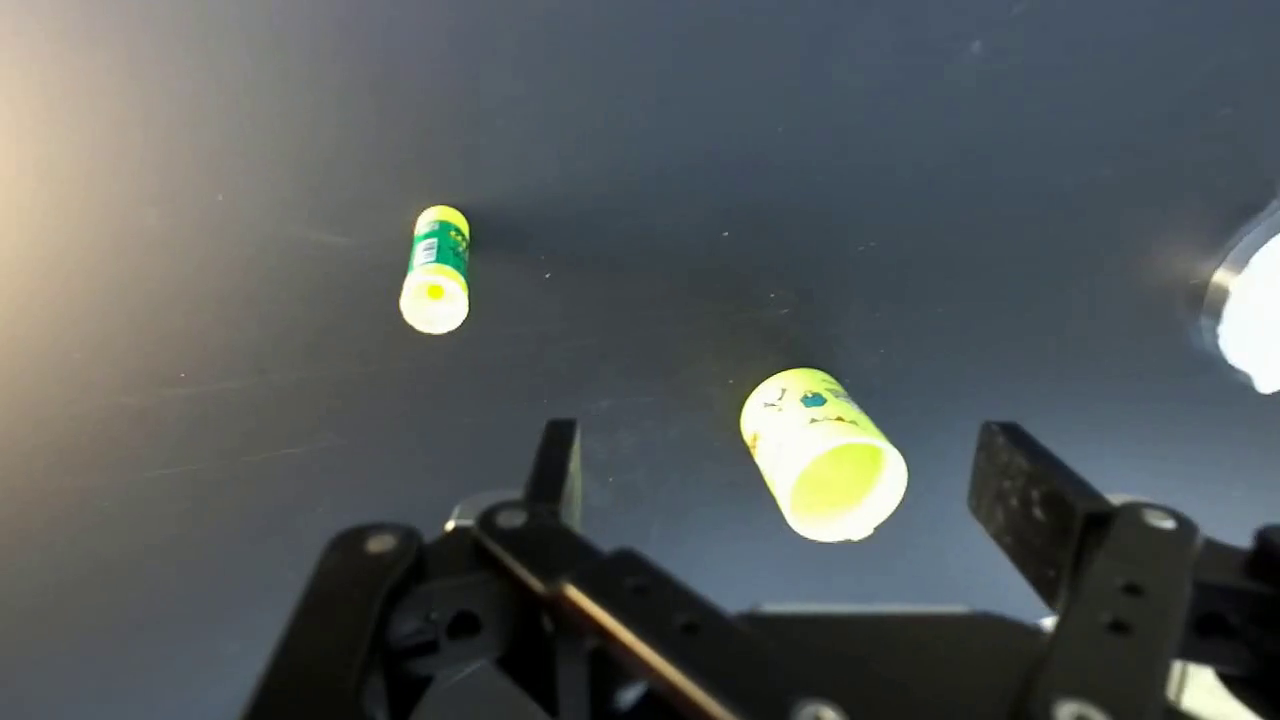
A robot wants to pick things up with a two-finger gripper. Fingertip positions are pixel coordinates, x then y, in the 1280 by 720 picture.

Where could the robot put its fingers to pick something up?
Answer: [[384, 272], [488, 288]]

